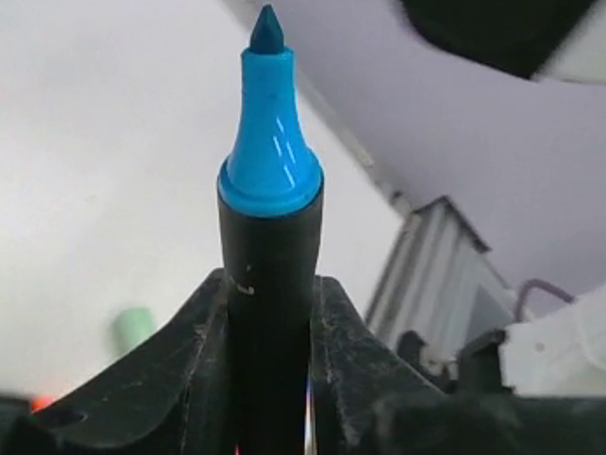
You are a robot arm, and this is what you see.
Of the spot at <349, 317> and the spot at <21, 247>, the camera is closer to the spot at <349, 317>.
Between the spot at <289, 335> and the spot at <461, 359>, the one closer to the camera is the spot at <289, 335>.
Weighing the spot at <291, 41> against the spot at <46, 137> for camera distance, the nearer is the spot at <46, 137>.
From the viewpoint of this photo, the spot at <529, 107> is 0.701 m away.
